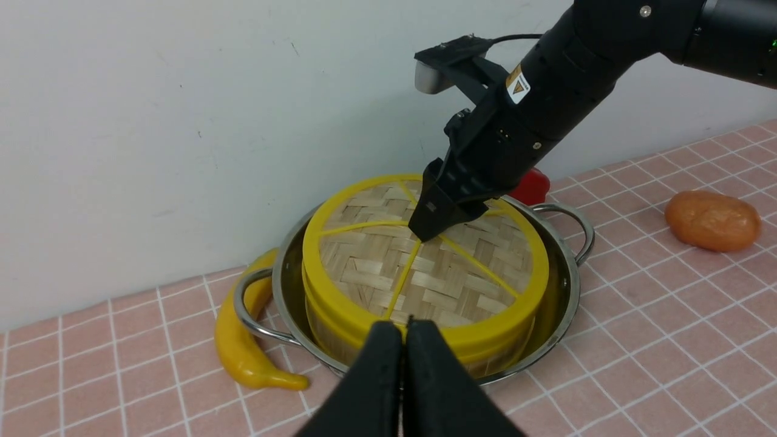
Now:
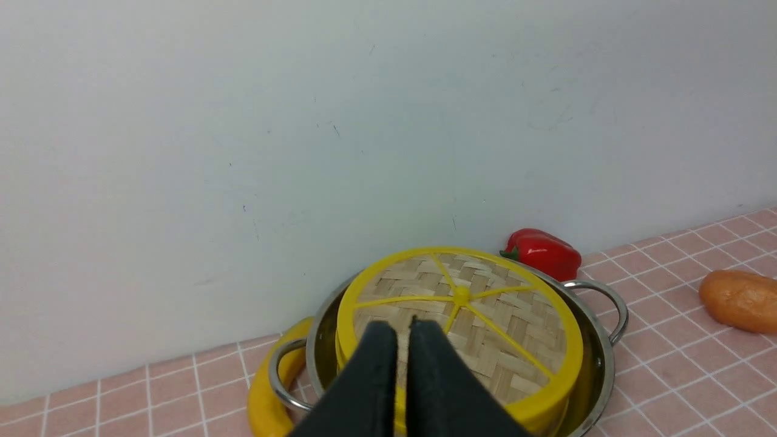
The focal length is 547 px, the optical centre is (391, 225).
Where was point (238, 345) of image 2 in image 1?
[203, 277]
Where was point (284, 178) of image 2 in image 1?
[240, 102]
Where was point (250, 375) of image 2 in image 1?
[217, 306]
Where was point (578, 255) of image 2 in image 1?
[547, 180]
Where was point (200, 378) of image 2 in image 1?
[165, 311]
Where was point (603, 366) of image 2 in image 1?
[569, 286]
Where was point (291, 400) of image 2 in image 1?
[259, 329]
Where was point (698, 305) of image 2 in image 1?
[663, 227]
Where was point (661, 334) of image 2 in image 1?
[626, 255]
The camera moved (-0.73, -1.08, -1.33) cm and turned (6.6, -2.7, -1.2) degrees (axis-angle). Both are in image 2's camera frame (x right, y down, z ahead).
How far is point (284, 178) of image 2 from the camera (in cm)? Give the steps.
Same point in image 1: (240, 102)
Lens distortion: small
With the camera's turn undone = (240, 102) rotated by (-6.6, 2.7, 1.2) degrees = (272, 165)
Parallax in y = 165 - 178 = -13 px
Pixels from centre = 165 - 225 = -60 px
Depth = (focal length * move down - pixels from centre * move ahead) / parallax = (547 * (-1.08) - (-60) * (-1.33)) / (-13) = (-590.76 - 79.8) / (-13) = -670.56 / (-13) = 51.6 cm
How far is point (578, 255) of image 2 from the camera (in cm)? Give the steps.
Same point in image 1: (547, 180)
Lens distortion: small
With the camera's turn undone = (547, 180) rotated by (-6.6, 2.7, 1.2) degrees = (575, 247)
Parallax in y = 247 - 255 = -8 px, too small to triangulate
Depth: about 66.1 cm
